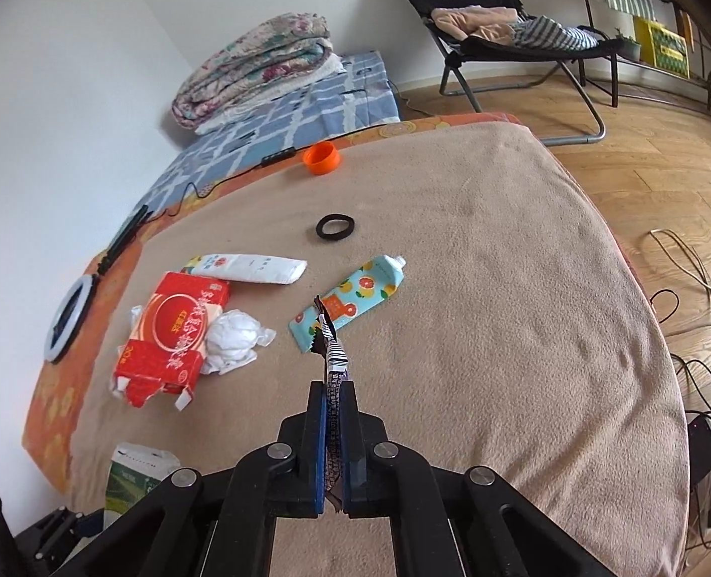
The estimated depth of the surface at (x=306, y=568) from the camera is 0.133 m.
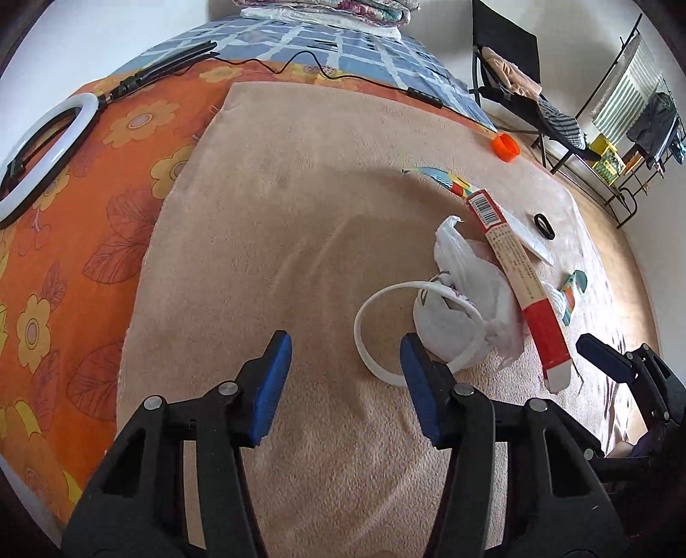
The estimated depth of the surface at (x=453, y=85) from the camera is 0.574 m.
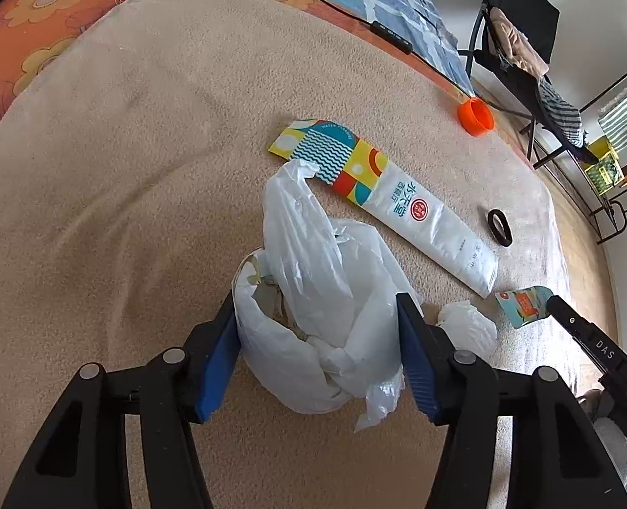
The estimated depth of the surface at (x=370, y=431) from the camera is 0.142 m.
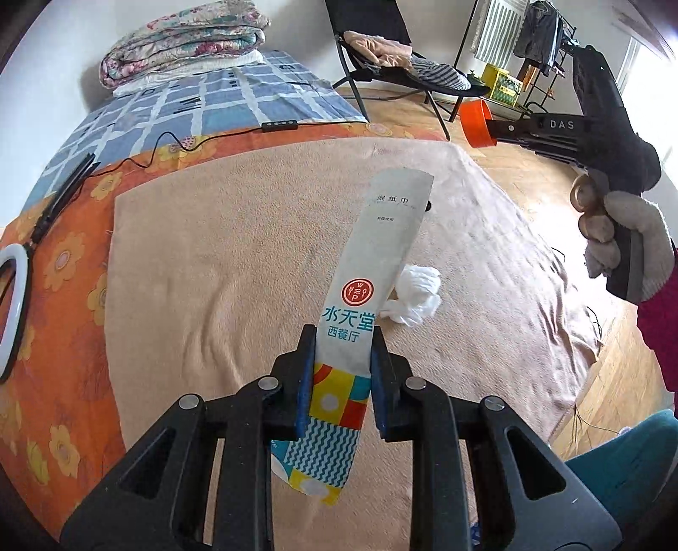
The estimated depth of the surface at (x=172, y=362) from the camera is 0.186 m.
